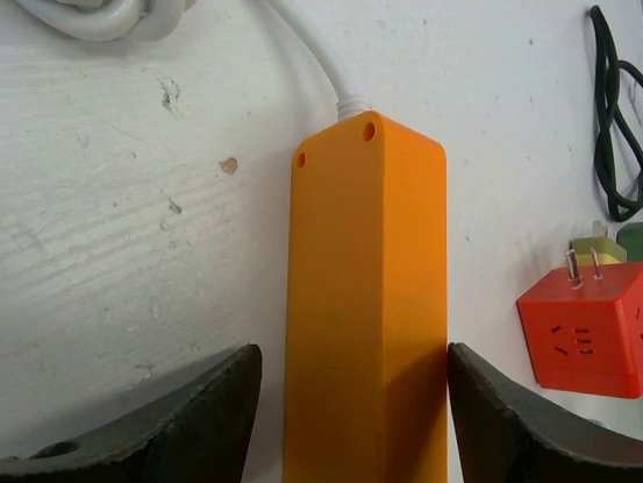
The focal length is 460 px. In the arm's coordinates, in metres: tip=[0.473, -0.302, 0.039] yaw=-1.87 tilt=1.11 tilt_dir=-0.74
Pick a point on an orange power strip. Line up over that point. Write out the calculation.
Orange power strip: pixel (365, 421)
Where the gripper would land: (354, 348)
Gap right in the image ~ -0.007 m (measured parallel to the ground, though from here the point appears right of the landing spot)
Gap up in the image ~ -0.020 m
Image right, in the arm's axes = (cos(yaw), sin(yaw)) = (cos(-1.87), sin(-1.87)) = (-0.295, -0.956)
Image up, in the arm's axes = (-sin(yaw), cos(yaw)) = (0.956, -0.295)
Move = gap right * image right + gap up * image up = -0.007 * (-0.295, -0.956) + (-0.020) * (0.956, -0.295) = (-0.017, 0.013) m
Target = tip + move = (0.473, -0.302) + (-0.017, 0.013) = (0.456, -0.289) m
Distance to move = sqrt((-0.017)**2 + 0.013**2) = 0.021 m
Lined up already (within 0.02 m)? 0.021 >= 0.02, so no
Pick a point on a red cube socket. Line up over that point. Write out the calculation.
Red cube socket: pixel (593, 328)
Where the gripper would land: (354, 348)
Gap right in the image ~ 0.154 m
Gap up in the image ~ 0.006 m
Image right, in the arm's axes = (cos(yaw), sin(yaw)) = (cos(-1.87), sin(-1.87)) = (-0.295, -0.956)
Image up, in the arm's axes = (-sin(yaw), cos(yaw)) = (0.956, -0.295)
Move = gap right * image right + gap up * image up = 0.154 * (-0.295, -0.956) + 0.006 * (0.956, -0.295) = (-0.040, -0.149) m
Target = tip + move = (0.473, -0.302) + (-0.040, -0.149) = (0.433, -0.451) m
Distance to move = sqrt((-0.040)**2 + (-0.149)**2) = 0.154 m
Lined up already (within 0.02 m)? 0.154 >= 0.02, so no
